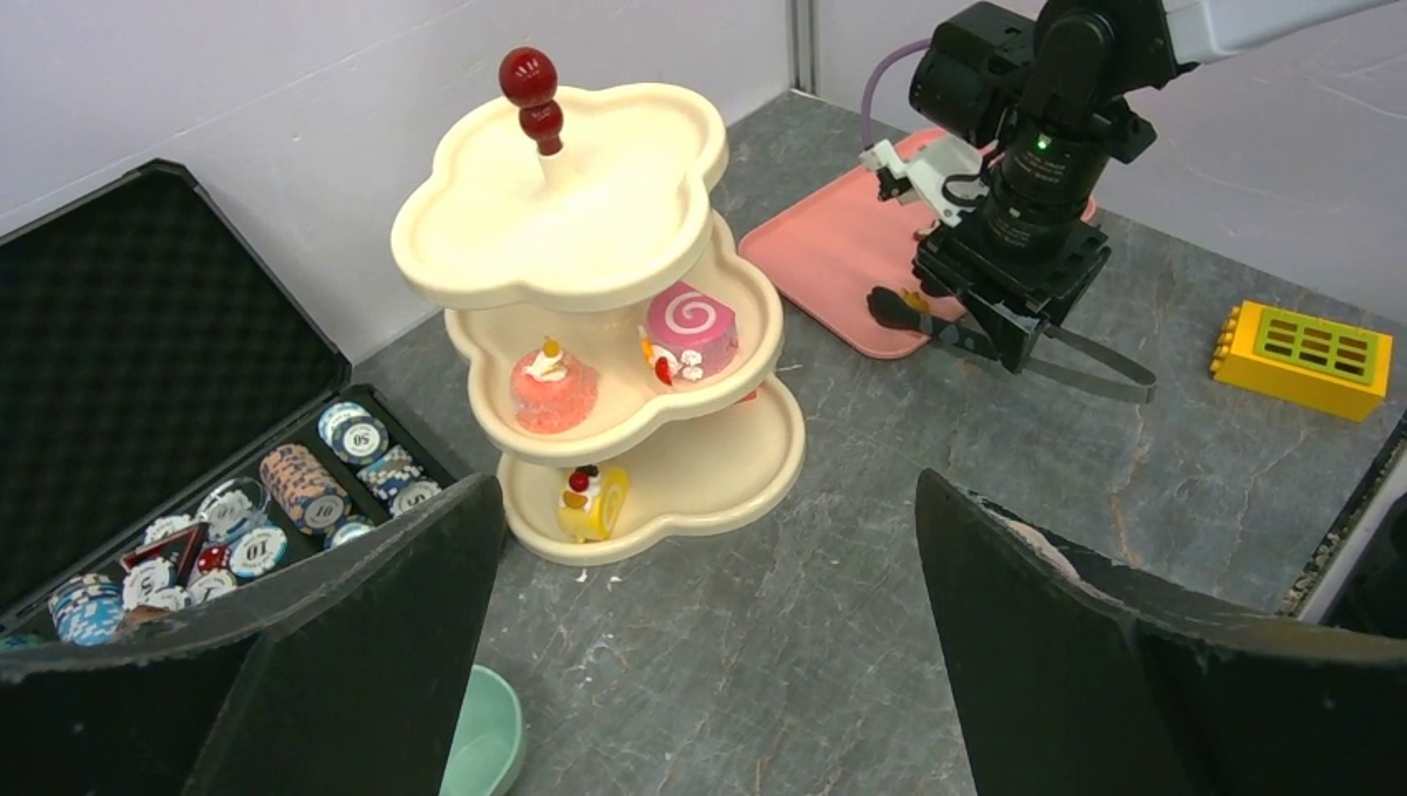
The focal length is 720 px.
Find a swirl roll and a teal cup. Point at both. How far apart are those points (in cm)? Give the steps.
Swirl roll: at (691, 327), depth ≈ 45.0 cm
Teal cup: at (485, 750), depth ≈ 45.0 cm
Gap in the image plane ≈ 29.6 cm
Depth gap = 45.0 − 45.0 = 0.0 cm
Distance = √(gap in the image plane² + depth gap²) = √(29.6² + 0.0²) = 29.6 cm
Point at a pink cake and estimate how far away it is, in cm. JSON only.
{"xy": [550, 383], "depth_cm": 44.5}
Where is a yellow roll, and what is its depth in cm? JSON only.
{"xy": [591, 496], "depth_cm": 51.2}
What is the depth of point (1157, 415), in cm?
54.9
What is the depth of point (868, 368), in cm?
61.5
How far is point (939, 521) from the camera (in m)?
0.132
